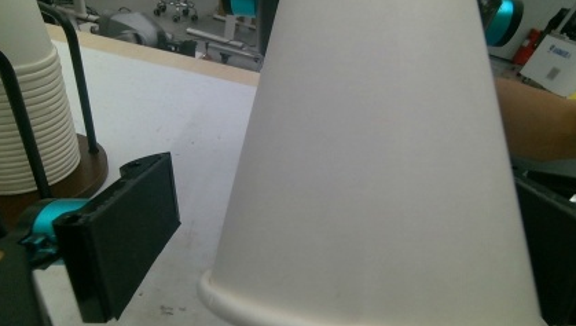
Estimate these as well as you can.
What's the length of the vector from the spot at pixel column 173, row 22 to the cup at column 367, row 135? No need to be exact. roughly 295 centimetres
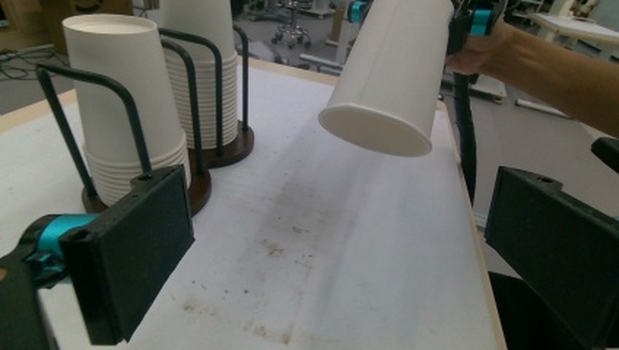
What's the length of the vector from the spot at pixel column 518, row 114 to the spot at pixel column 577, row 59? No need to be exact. roughly 320 centimetres
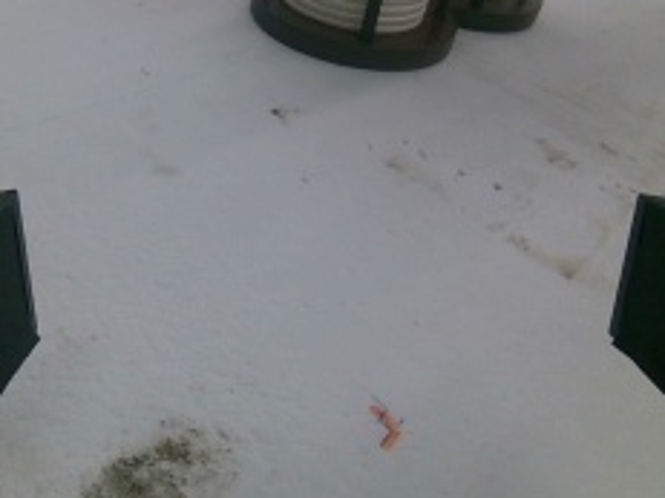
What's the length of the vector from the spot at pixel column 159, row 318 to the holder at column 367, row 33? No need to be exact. roughly 18 centimetres
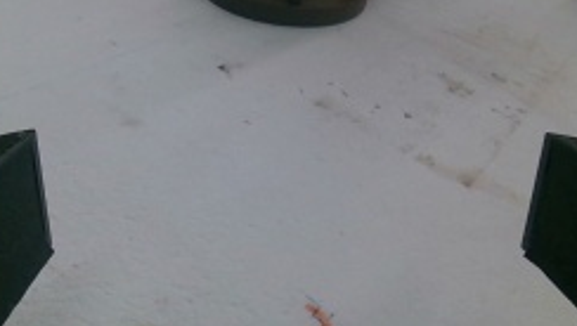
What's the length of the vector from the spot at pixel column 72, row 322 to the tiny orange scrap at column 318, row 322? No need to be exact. roughly 7 centimetres
